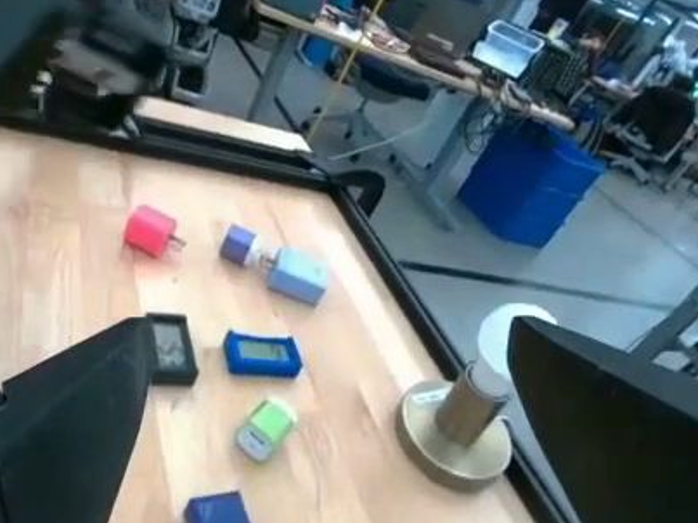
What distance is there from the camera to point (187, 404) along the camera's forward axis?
401 millimetres

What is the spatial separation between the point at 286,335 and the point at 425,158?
302.4 centimetres

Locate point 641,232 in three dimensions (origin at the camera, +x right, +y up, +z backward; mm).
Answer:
(2305, 234, -4771)

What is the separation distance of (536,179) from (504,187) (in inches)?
7.75

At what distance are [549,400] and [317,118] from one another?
124.84 inches

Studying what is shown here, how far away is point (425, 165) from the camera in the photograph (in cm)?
344.0

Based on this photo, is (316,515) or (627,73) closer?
(316,515)

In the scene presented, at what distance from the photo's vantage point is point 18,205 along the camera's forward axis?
47.8 cm

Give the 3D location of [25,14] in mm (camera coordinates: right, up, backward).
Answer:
(-111, 85, -176)

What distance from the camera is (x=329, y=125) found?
3.405m

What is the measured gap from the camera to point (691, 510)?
7.1 centimetres

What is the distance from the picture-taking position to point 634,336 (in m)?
3.079

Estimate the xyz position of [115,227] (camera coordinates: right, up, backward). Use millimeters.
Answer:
(-227, 33, -518)

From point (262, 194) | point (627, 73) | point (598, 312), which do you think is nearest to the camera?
point (262, 194)

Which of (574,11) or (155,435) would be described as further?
(574,11)

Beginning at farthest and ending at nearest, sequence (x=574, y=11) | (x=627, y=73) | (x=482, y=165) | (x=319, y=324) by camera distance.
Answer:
(x=627, y=73), (x=574, y=11), (x=482, y=165), (x=319, y=324)

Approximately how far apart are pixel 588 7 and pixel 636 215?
184.7 cm

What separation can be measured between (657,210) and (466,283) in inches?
142.94

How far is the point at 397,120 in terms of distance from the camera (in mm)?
3528

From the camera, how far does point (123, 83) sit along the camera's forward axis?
236 mm

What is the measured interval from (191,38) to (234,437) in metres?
2.056

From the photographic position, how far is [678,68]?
5290mm

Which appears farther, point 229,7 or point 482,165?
point 482,165
